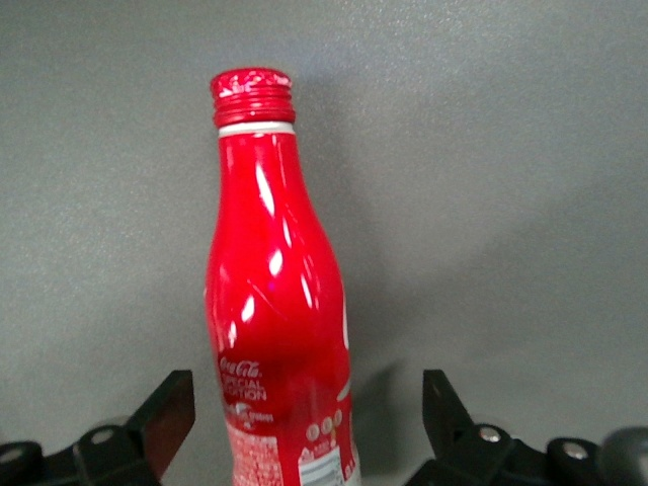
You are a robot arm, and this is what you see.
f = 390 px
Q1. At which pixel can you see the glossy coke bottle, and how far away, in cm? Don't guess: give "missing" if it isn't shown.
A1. x=277, y=305, 12.0cm

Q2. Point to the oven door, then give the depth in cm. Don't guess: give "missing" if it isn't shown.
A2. missing

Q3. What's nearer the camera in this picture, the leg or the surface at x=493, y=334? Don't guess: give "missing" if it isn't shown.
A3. missing

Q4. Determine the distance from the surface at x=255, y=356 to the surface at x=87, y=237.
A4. 10.3cm.

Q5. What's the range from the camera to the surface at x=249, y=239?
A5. 12.3cm.

